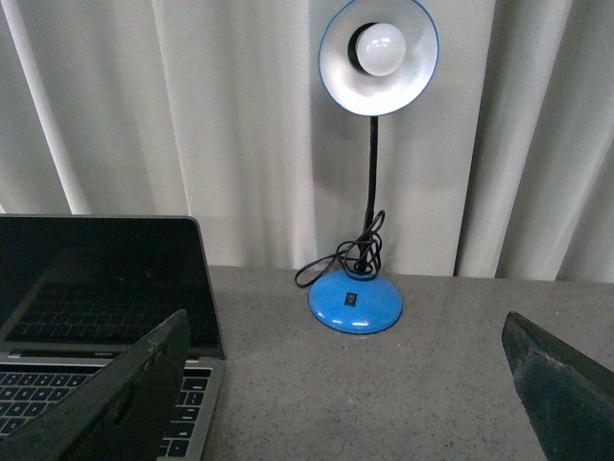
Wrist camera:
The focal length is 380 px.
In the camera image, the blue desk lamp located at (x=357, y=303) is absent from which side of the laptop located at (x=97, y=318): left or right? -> Left
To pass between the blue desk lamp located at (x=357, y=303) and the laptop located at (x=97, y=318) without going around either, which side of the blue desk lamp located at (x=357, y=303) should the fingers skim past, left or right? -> Left
